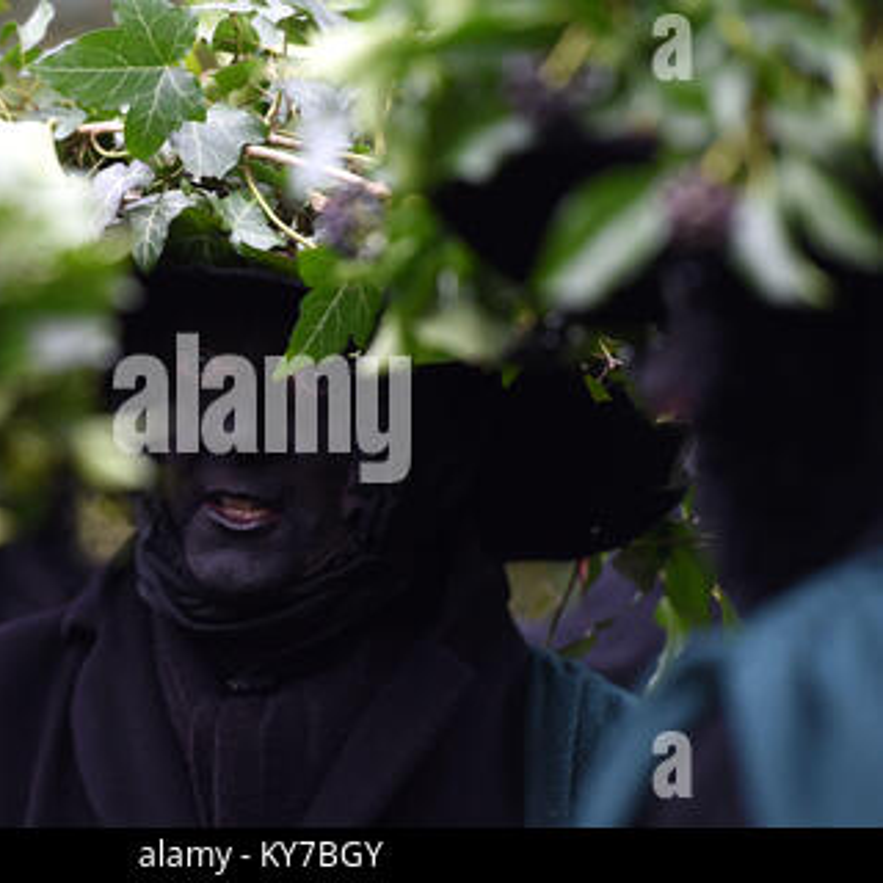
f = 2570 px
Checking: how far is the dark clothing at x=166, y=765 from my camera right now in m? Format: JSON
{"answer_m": 1.81}
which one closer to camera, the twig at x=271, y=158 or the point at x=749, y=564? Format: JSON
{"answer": "point at x=749, y=564"}
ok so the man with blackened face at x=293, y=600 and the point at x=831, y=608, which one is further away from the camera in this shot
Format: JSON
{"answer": "man with blackened face at x=293, y=600"}
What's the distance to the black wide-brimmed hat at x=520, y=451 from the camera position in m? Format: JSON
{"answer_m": 1.92}
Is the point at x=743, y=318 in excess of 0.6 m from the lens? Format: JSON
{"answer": true}
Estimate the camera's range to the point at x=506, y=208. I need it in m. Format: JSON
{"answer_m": 1.41}
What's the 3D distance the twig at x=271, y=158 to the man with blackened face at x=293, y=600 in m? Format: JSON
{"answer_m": 0.31}
